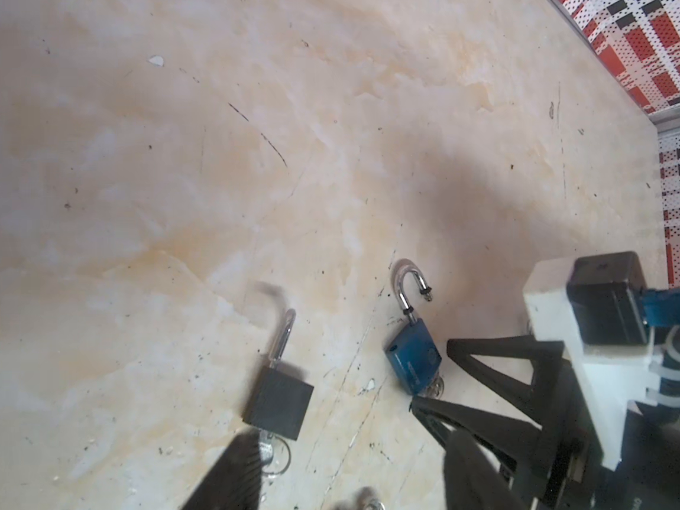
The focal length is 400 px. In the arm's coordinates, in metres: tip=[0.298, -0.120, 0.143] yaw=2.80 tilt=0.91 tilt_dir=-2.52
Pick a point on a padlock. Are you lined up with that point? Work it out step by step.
Padlock: at (411, 353)
Going straight down, the gripper lands at: (186, 394)
Gap right in the picture ≈ 0.148 m
Gap up in the picture ≈ 0.014 m
Picture right, in the arm's axes = (cos(yaw), sin(yaw)) = (cos(2.80), sin(2.80)) = (-0.942, 0.335)
Picture up, in the arm's axes = (-sin(yaw), cos(yaw)) = (-0.335, -0.942)
Move = gap right × picture right + gap up × picture up = 0.148 × (-0.942, 0.335) + 0.014 × (-0.335, -0.942) = (-0.144, 0.036) m
Goal = tip + move = (0.298, -0.120) + (-0.144, 0.036) = (0.154, -0.084) m
Distance to move = √((-0.144)² + 0.036²) = 0.148 m
Lined up (within 0.02 m)? 0.148 ≥ 0.02, so no
